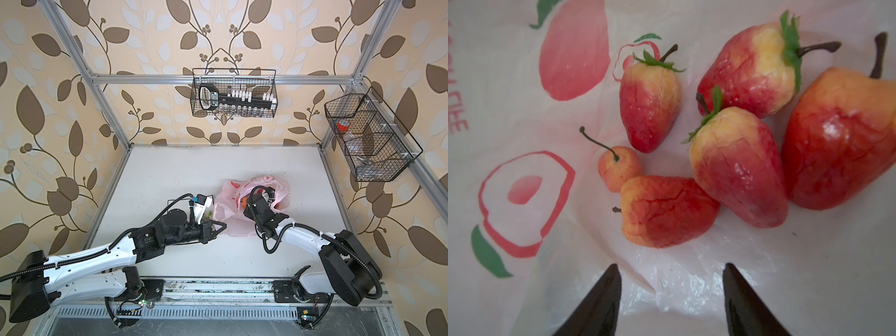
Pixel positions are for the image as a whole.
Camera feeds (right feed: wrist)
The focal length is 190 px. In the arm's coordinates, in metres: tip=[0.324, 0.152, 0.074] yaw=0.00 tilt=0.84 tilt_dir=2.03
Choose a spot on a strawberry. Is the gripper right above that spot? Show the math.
Strawberry: pixel (649, 109)
Spot straight below the gripper: (706, 253)
Offset right in the image: about -0.029 m
Offset up in the image: about 0.104 m
Image right, in the arm's axes = (cos(yaw), sin(yaw)) = (cos(0.00), sin(0.00)) = (1.000, 0.000)
Image up, in the arm's axes = (-sin(yaw), cos(yaw)) = (0.000, 1.000)
Move = offset right * image right + offset up * image up = -0.029 * (1.000, 0.000) + 0.104 * (0.000, 1.000) = (-0.029, 0.104) m
New position = tip + move = (0.324, 0.152) + (-0.029, 0.104) = (0.295, 0.256) m
Distance to move = sqrt((-0.029)^2 + 0.104^2) = 0.108 m
Lined up (within 0.02 m)? 0.108 >= 0.02, so no
